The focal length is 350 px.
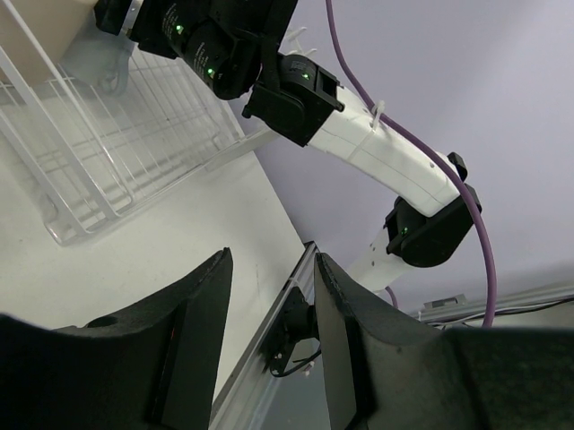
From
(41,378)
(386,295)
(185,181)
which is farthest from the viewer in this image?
(386,295)

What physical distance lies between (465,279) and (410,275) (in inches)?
5.13

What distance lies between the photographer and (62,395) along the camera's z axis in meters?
0.046

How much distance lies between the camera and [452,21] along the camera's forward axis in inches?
25.55

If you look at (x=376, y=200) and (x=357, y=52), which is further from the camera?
(x=376, y=200)

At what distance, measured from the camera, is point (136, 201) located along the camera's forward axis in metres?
0.507

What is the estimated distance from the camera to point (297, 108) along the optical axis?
324 millimetres

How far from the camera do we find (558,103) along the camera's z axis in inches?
25.71

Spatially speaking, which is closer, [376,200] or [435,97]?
[435,97]

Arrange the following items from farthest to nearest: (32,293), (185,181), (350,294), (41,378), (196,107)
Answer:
(196,107)
(185,181)
(32,293)
(350,294)
(41,378)

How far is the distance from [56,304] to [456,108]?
0.749m

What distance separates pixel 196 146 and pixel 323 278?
598mm

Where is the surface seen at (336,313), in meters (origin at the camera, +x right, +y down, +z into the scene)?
(0.013, 0.024, 0.087)

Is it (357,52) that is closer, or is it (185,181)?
(185,181)

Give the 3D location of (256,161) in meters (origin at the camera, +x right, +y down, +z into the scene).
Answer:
(-0.069, -0.133, 0.843)

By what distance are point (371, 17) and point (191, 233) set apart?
1.786ft

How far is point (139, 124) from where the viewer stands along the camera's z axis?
0.559 m

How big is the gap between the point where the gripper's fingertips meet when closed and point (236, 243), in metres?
0.531

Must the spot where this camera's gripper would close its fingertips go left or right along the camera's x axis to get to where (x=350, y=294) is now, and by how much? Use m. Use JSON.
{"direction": "right", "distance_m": 0.024}

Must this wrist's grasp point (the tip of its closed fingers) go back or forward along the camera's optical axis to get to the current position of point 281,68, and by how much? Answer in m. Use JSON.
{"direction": "forward", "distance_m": 0.180}

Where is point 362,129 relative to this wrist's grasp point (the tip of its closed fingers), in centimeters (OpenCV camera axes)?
(8.3, -10.6, 20.3)

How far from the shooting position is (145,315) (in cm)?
7.9

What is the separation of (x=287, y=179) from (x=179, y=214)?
37.7cm

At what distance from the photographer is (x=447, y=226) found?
0.413 m

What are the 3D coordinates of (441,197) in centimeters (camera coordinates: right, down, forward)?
(17.8, -2.3, 39.9)

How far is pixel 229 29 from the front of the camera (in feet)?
0.980

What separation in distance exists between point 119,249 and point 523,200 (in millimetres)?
782
